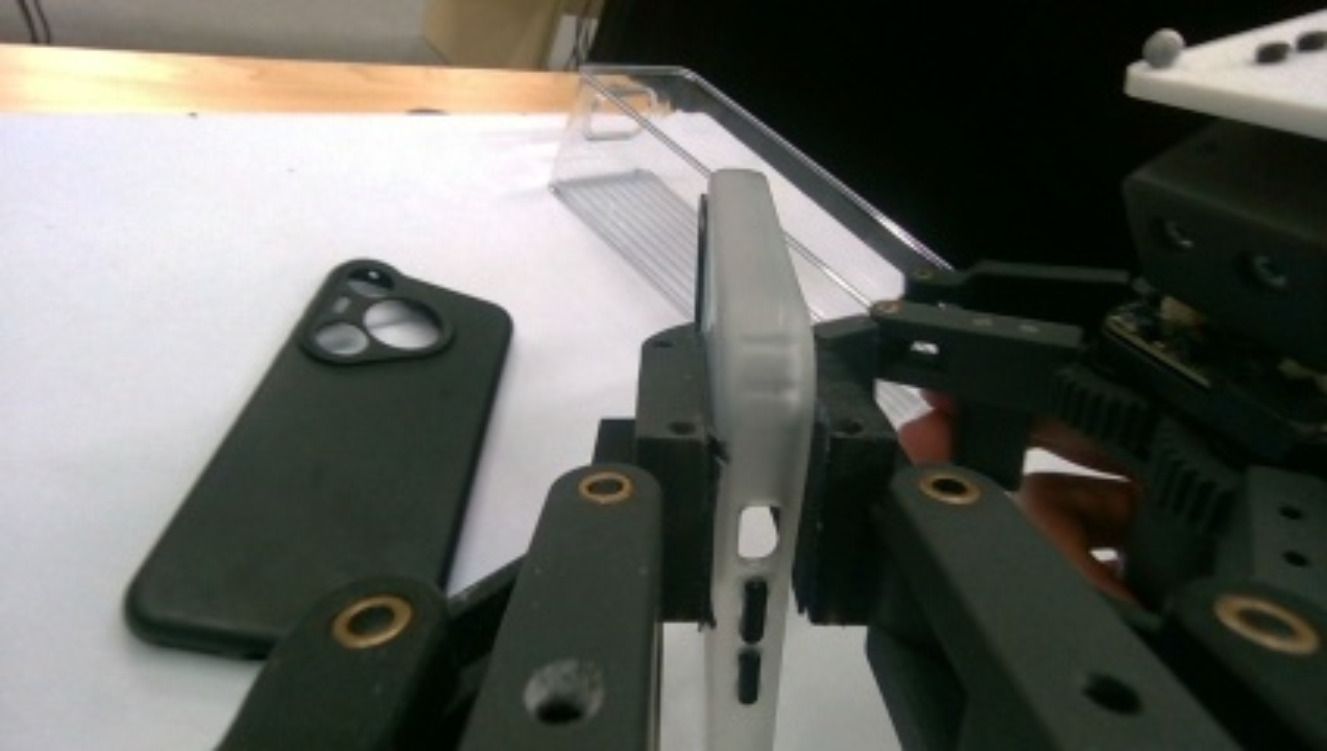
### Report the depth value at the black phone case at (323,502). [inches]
~8.1 in

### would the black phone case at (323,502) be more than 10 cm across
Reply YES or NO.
NO

